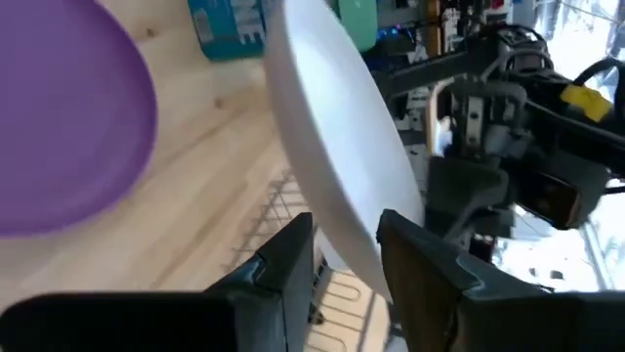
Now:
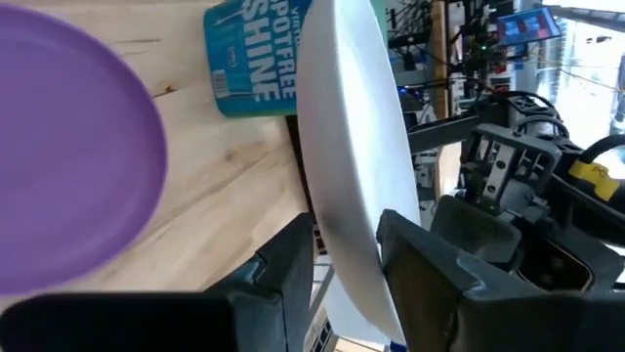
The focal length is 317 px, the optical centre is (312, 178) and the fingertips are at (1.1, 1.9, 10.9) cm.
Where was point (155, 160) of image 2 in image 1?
[145, 110]
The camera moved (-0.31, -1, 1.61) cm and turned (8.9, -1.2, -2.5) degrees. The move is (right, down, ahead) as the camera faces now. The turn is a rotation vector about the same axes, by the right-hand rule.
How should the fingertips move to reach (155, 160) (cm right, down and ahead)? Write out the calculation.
In image 1: (145, 110)
Lens distortion: small
With the camera's turn undone = (145, 110) rotated by (-8.9, 1.2, 2.5) degrees = (159, 154)
Disparity in y = 154 − 160 = -6 px, too small to triangulate
Depth by eye ≈ 30.8 cm
Right of the camera = (x − centre x) × depth / focal length = (155 − 312) × 30.8 / 317 = -15.3 cm
Down from the camera = (y − centre y) × depth / focal length = (160 − 178) × 30.8 / 317 = -1.7 cm
Offset = (right, down, depth) − fingertips = (-15.3, -1.7, 30.8) − (1.1, 1.9, 10.9) = (-16.4, -3.6, 19.9) cm
Between the fingers? no
